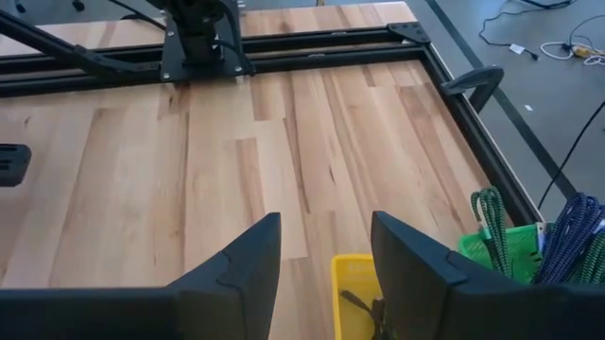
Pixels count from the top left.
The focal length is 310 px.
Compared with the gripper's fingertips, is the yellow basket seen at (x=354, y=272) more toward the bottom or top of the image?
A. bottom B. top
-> A
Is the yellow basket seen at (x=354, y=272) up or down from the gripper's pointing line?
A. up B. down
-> B
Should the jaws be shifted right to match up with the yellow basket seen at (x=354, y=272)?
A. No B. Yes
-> B
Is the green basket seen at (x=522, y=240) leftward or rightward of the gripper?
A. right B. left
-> A
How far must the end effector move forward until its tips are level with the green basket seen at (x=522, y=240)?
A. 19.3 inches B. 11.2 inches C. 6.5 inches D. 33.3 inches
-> C
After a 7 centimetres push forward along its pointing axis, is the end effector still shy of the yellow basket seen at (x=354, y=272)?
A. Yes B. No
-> A
